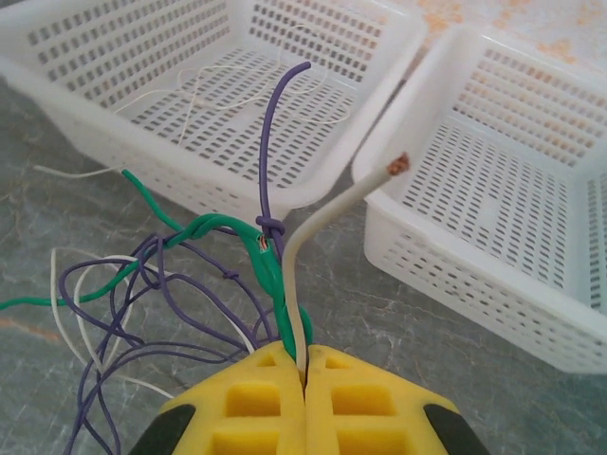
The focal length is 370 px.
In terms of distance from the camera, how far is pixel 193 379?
0.238 metres

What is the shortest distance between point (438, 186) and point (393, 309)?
6.33 inches

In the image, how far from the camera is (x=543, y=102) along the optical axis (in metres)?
0.436

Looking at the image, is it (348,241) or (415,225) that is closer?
(415,225)

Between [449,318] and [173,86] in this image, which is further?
[173,86]

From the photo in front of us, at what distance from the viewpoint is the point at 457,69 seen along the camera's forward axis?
435mm

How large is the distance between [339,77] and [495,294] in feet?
1.110

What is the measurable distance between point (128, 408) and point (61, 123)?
21.1 centimetres

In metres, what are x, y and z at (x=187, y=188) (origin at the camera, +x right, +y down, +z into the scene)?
(-0.086, -0.026, 0.267)

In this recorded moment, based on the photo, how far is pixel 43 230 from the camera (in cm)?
27.8

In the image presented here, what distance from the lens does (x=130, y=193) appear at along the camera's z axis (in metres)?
0.315

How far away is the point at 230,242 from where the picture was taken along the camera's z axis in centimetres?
30.6

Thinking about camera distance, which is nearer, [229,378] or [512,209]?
[229,378]

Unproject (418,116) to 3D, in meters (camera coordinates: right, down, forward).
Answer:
(0.104, -0.102, 0.347)

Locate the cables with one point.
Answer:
(209,226)

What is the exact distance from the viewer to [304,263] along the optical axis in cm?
30.8

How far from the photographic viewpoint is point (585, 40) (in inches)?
15.88

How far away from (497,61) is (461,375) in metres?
0.361
